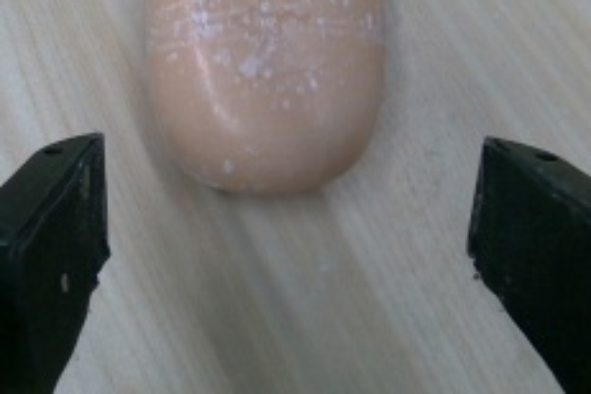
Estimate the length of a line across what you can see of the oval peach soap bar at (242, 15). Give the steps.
Real span ≈ 5.5 cm
Endpoints: (147, 15), (382, 15)
Apparent span = 382 - 147 = 235 px
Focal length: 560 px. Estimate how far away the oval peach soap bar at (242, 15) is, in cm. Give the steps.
Distance = focal length × real span / apparent span = 560 × 5.5 / 235 = 13.1 cm
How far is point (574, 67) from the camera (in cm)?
15.3
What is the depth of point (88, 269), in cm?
8.5
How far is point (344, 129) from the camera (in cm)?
12.5
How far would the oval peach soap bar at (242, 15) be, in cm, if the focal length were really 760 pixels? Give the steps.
Distance = focal length × real span / apparent span = 760 × 5.5 / 235 = 17.8 cm
